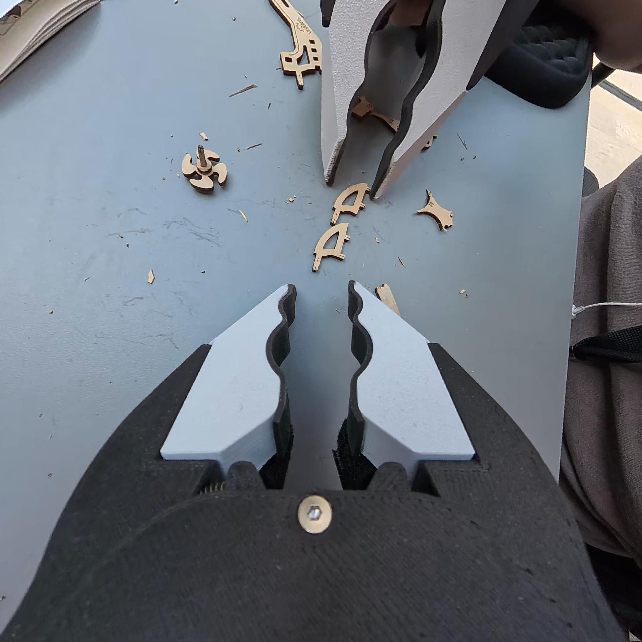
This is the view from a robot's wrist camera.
### Compute the depth of the peg at (204, 171) in camera coordinates. I need it in inches. No need to be exact. Just the number.
6

### distance from camera to the point at (316, 408)? I need it in inches. No need to be exact. Just the number.
6

### For this image, determine the depth of the point at (105, 128). I need it in inches. No need to be exact. Just the number.
6

